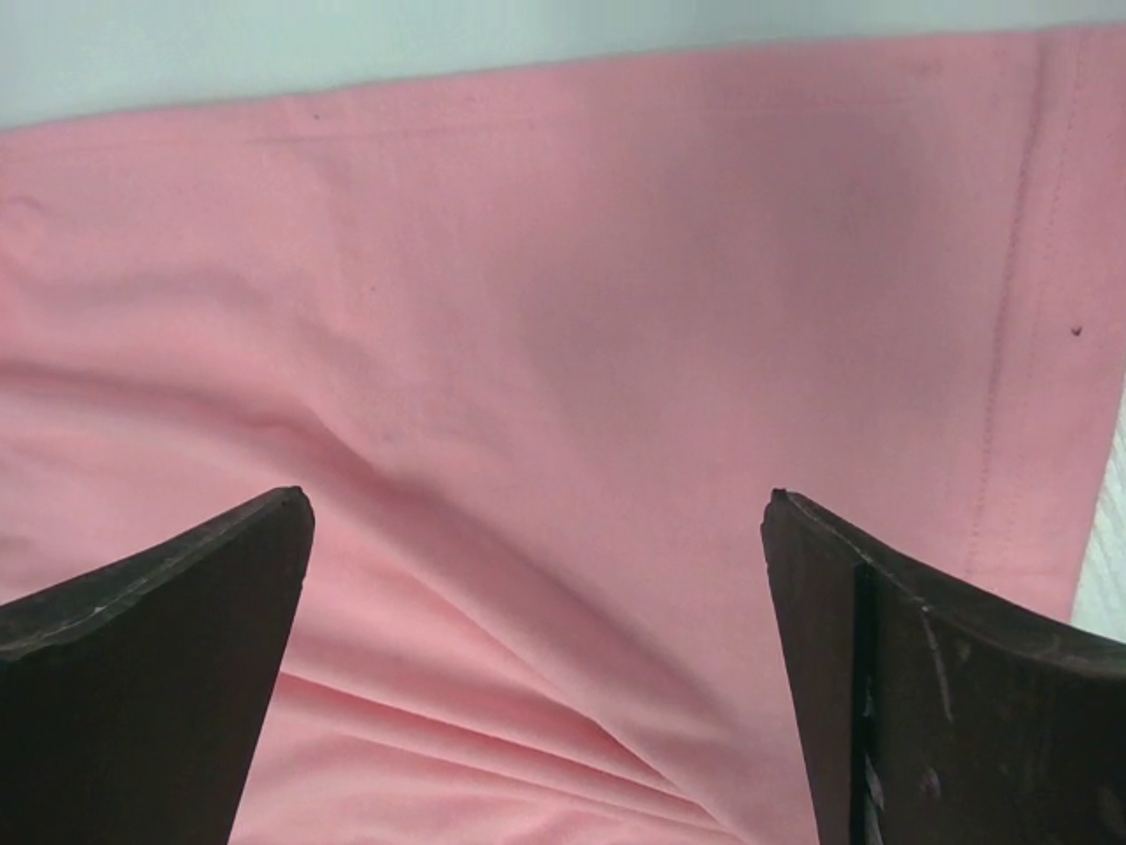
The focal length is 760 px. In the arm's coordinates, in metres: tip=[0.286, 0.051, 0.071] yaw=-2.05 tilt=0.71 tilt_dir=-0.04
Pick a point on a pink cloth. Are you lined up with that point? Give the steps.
Pink cloth: at (546, 303)
Going straight down, the gripper lands at: (613, 435)
Offset right in the image ≈ -0.018 m
Offset up in the image ≈ 0.035 m
Image right, in the arm's axes = (cos(yaw), sin(yaw)) = (cos(-2.05), sin(-2.05)) = (-0.461, -0.887)
Image up, in the arm's axes = (-sin(yaw), cos(yaw)) = (0.887, -0.461)
Move = offset right × image right + offset up × image up = -0.018 × (-0.461, -0.887) + 0.035 × (0.887, -0.461) = (0.039, 0.000) m
Goal = tip + move = (0.286, 0.051) + (0.039, 0.000) = (0.325, 0.051) m
Length of the move = √(0.039² + 0.000²) = 0.039 m
Lined up (within 0.02 m)? 0.039 ≥ 0.02, so no
